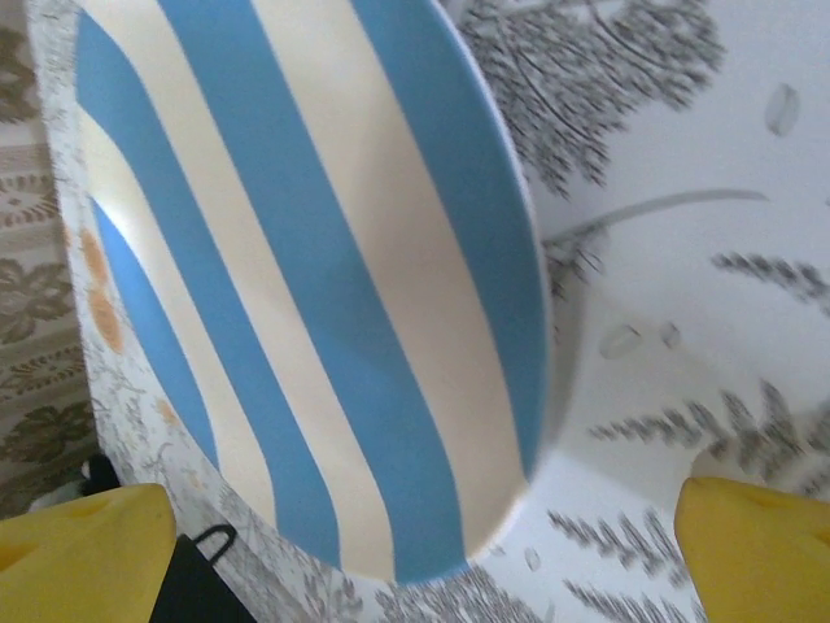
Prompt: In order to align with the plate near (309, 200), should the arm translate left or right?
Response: left

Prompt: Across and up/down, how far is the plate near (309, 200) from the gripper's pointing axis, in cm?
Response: left 2.9, then up 4.2

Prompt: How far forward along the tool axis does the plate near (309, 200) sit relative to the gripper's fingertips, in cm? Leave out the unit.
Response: 6.3

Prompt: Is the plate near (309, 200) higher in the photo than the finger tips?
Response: yes

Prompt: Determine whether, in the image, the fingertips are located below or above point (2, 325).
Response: below

